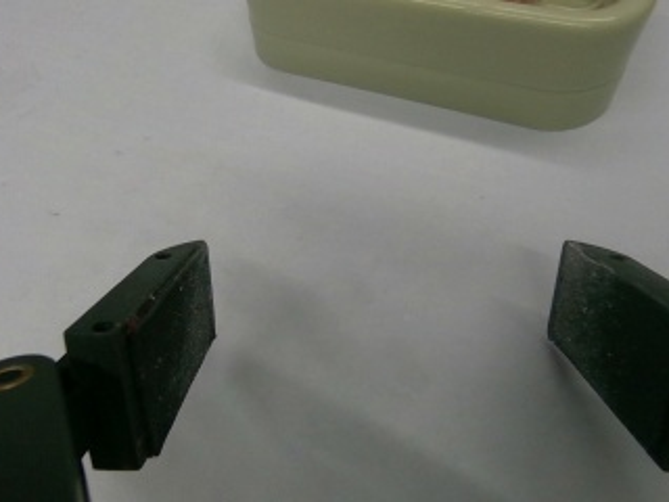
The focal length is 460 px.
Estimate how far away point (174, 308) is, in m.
0.077
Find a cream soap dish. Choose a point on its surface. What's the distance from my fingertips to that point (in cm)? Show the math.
Where the fingertips would meet: at (380, 277), depth ≈ 11.2 cm
Cream soap dish: at (450, 49), depth ≈ 12.6 cm
Ahead = object depth − fingertip depth = 12.6 − 11.2 = 1.4 cm
Right of the fingertips ≈ 2.1 cm
Down from the fingertips ≈ -6.3 cm
Straight-line distance = √(ahead² + right² + down²) = √(1.4² + 2.1² + (-6.3)²) = 6.8 cm
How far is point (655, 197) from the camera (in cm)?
12.1
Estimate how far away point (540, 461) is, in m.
0.092
